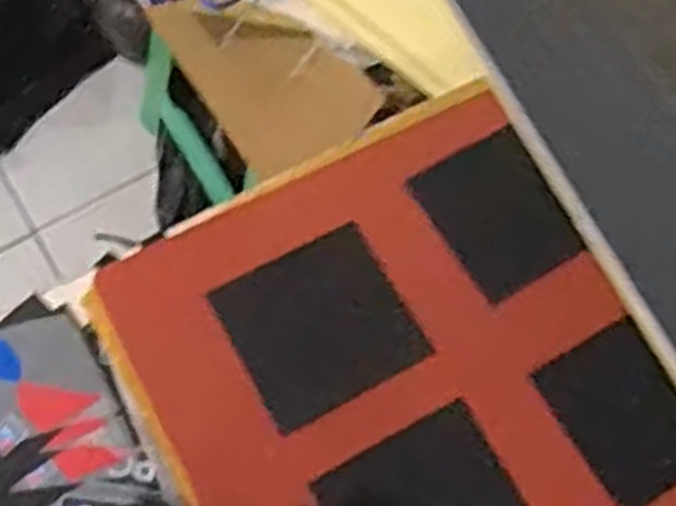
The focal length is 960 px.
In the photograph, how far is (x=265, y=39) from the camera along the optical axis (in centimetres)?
76.0

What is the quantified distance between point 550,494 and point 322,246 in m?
0.18

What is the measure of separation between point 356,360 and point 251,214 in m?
0.10

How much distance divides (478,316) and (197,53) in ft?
1.20

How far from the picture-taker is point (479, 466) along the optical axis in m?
0.53

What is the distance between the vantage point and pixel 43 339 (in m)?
0.65

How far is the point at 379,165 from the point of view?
1.883ft

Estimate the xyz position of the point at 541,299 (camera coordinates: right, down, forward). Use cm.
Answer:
(11.5, 2.6, 55.9)

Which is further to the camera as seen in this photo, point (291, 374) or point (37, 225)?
point (37, 225)

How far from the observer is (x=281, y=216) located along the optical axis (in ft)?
1.80

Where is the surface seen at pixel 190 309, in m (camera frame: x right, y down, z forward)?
(-0.082, 0.031, 0.528)

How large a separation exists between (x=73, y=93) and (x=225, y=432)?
990mm

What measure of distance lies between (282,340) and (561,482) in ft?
0.55

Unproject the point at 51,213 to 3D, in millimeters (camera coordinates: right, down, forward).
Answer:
(-403, -56, 1325)

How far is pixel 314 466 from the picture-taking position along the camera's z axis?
51.9 centimetres

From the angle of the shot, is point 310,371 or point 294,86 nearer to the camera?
point 310,371

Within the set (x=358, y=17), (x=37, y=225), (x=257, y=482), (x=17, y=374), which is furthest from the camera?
(x=37, y=225)

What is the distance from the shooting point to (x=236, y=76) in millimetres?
793

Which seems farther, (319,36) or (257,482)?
(319,36)

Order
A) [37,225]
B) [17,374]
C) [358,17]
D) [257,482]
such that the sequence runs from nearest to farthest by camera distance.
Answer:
[257,482], [17,374], [358,17], [37,225]

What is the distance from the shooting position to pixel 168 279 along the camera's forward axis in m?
0.53

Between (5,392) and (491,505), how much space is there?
0.33 meters

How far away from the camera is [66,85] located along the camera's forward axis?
1395 mm
